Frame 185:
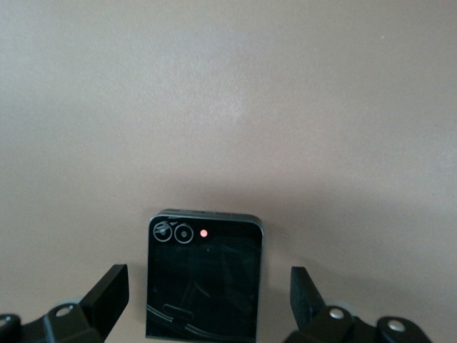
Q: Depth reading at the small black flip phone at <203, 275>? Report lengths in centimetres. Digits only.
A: 17.2
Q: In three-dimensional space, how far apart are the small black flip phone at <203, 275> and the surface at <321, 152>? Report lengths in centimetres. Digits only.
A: 10.7
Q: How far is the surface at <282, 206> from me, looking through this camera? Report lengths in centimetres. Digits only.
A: 17.9
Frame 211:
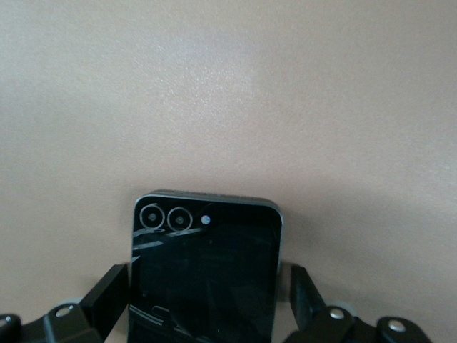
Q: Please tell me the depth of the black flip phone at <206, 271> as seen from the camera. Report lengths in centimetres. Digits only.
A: 13.3
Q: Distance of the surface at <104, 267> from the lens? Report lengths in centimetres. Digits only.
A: 15.2
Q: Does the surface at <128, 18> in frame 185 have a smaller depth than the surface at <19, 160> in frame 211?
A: No
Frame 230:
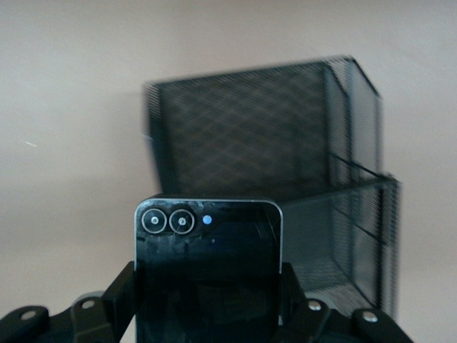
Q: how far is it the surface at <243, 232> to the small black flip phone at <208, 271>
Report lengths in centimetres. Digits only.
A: 2.6
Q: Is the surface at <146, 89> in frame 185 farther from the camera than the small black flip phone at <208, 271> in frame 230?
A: Yes
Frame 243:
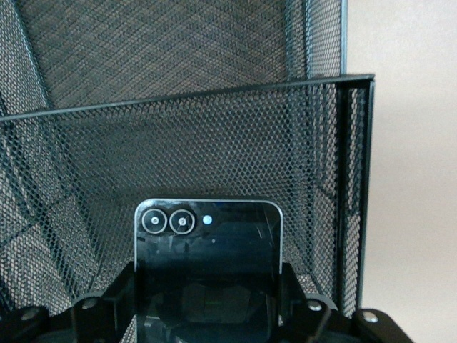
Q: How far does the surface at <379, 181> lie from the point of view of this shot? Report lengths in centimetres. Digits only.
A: 32.5
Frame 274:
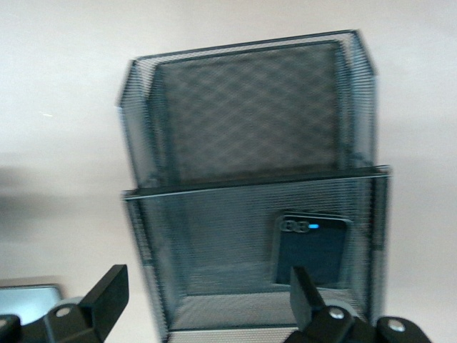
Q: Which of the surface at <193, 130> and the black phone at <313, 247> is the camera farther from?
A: surface at <193, 130>
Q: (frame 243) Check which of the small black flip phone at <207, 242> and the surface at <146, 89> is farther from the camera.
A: surface at <146, 89>
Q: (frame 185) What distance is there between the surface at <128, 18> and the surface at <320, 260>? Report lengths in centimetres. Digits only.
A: 20.2
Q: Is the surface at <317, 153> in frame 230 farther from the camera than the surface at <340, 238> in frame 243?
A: Yes
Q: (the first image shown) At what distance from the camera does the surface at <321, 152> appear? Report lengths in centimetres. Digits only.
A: 17.5
